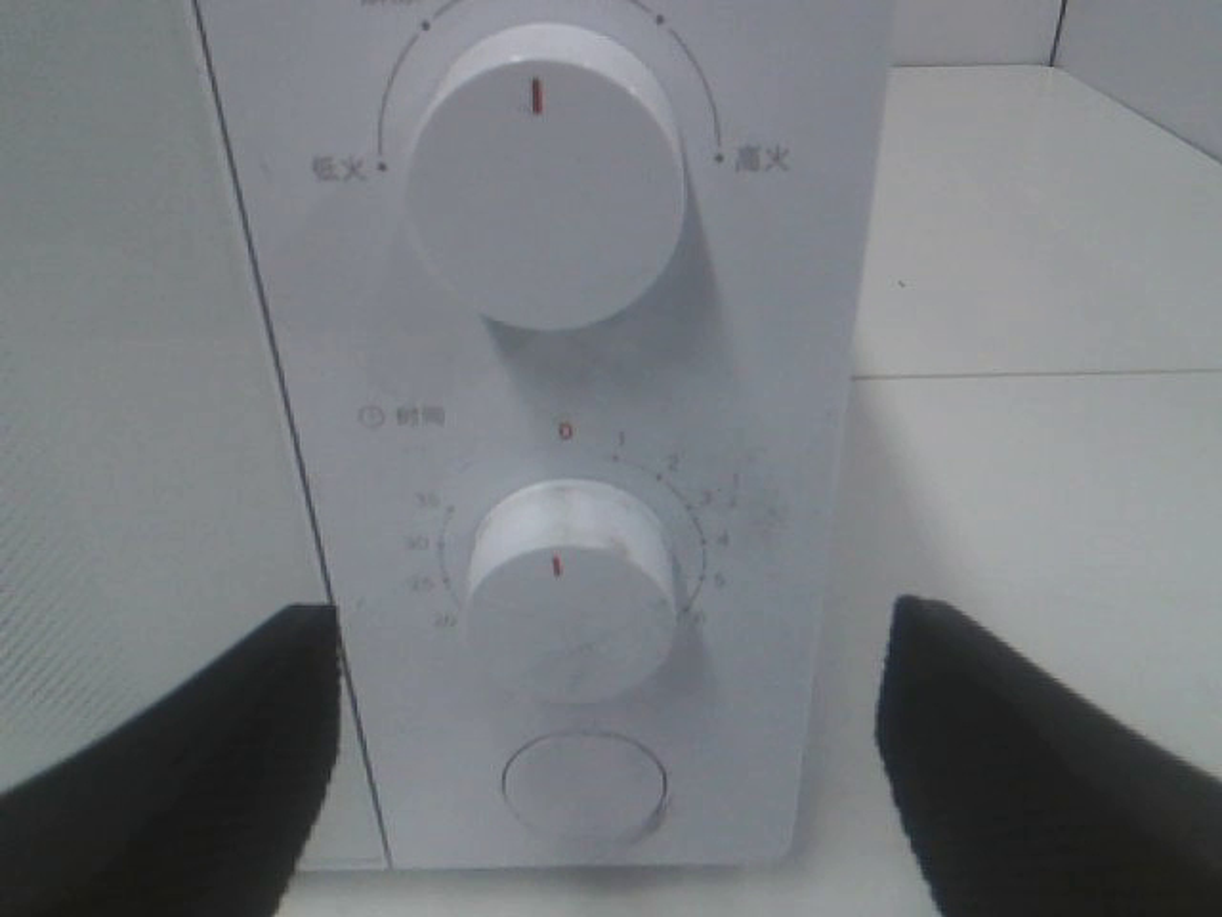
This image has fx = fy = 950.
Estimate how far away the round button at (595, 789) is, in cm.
20.5
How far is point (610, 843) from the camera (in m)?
0.216
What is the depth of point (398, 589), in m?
0.176
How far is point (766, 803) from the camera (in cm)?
20.9
